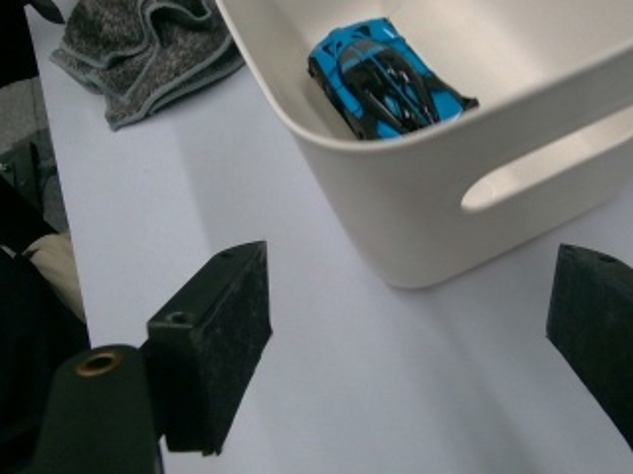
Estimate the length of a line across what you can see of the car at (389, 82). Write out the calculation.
Real span ≈ 6.9 cm
Edge pixels: (349, 128), (415, 54)
Span in pixels = √((415 − 349)² + (128 − 54)²) = 99 px
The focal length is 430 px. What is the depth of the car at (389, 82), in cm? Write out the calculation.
Distance = focal length × real span ÷ span in pixels = 430 × 6.9 ÷ 99 = 30.0 cm
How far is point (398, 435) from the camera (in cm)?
21.9
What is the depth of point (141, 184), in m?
0.325
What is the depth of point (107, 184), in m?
0.330
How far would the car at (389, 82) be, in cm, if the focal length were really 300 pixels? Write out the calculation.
Distance = focal length × real span ÷ span in pixels = 300 × 6.9 ÷ 99 = 20.9 cm
